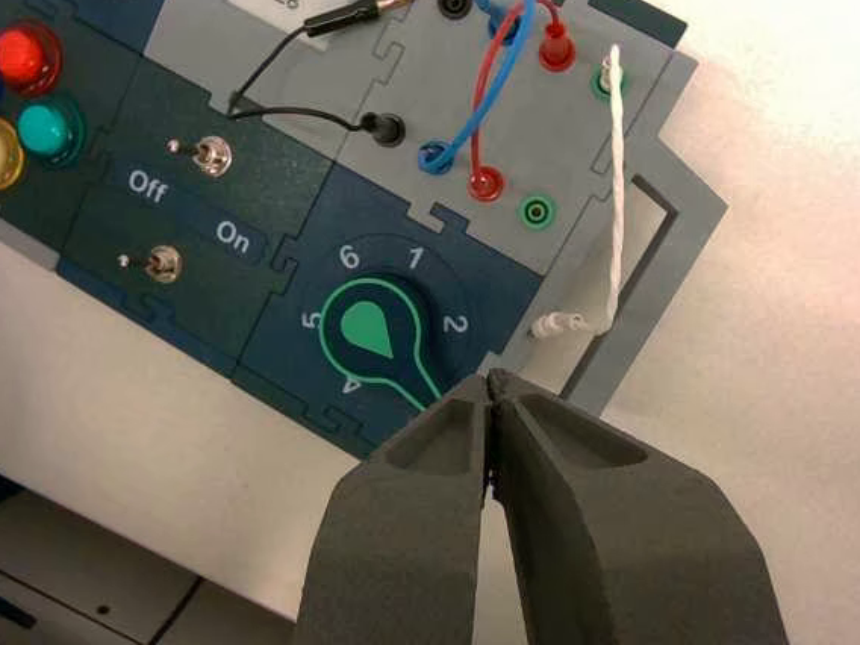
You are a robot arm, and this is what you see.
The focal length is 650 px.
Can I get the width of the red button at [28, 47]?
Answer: About 0.028 metres
